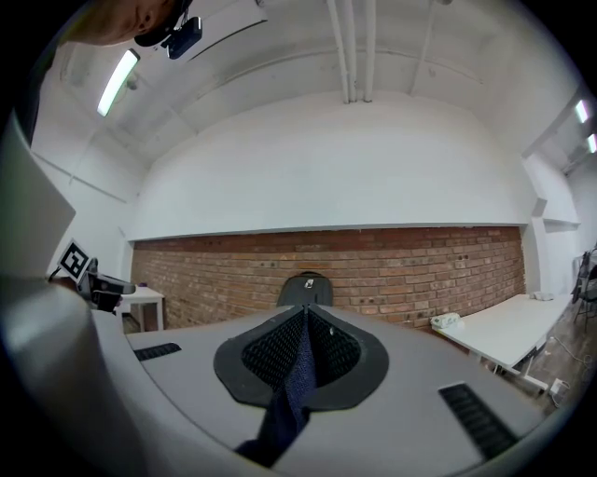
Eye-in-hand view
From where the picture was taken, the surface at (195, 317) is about 39.4 inches away.
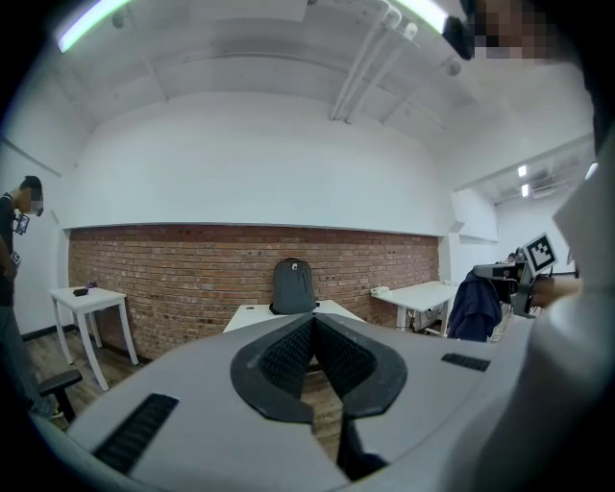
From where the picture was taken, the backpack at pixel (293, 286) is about 38.3 inches away.
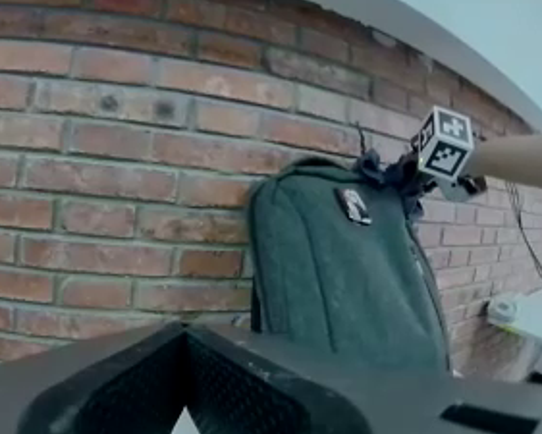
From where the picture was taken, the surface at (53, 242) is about 13.2 inches away.
